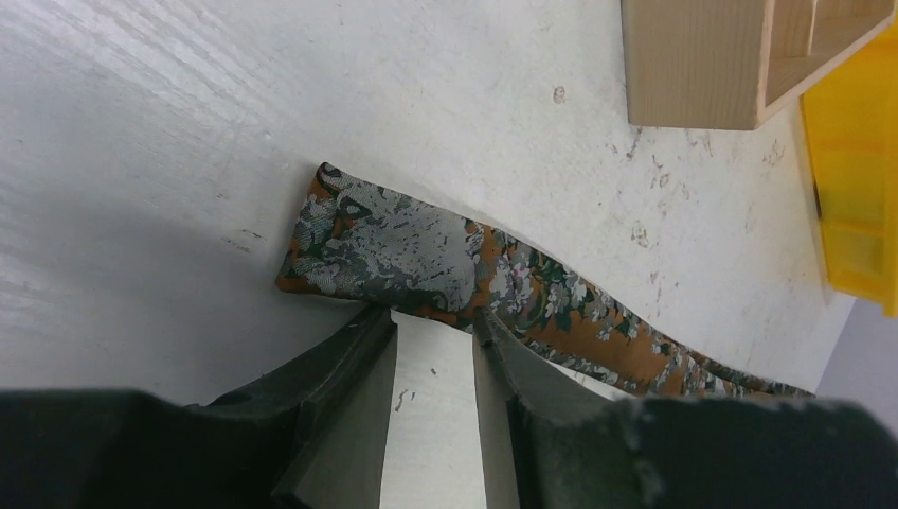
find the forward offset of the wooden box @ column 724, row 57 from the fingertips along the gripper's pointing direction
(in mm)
83 mm or so.
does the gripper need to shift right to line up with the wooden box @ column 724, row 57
yes
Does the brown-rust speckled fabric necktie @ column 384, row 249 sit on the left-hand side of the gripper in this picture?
yes
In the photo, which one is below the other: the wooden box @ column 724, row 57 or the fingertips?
In the photo, the fingertips are below the wooden box @ column 724, row 57.
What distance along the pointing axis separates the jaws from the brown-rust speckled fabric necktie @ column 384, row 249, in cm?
Estimated 0.7 cm.
